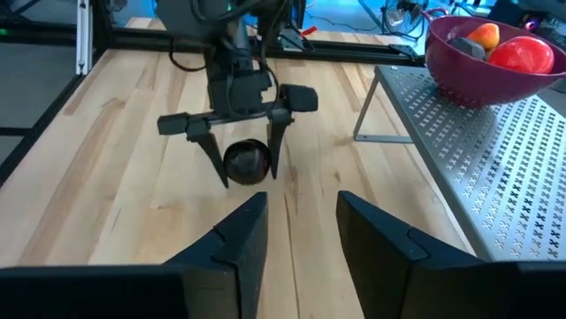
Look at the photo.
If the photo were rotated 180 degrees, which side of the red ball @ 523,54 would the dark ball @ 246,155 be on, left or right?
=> Right
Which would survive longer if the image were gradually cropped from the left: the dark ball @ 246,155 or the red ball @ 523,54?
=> The red ball
